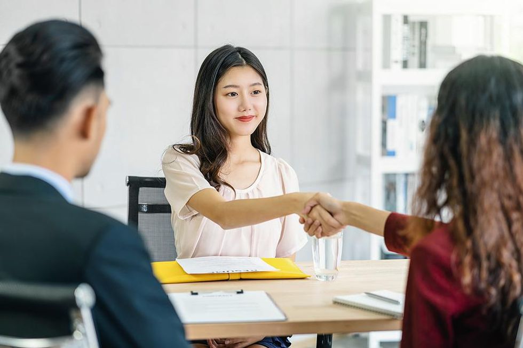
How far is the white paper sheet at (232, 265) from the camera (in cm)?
215.6
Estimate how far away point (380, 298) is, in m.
1.82
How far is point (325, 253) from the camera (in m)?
2.09
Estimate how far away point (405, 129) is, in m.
4.02
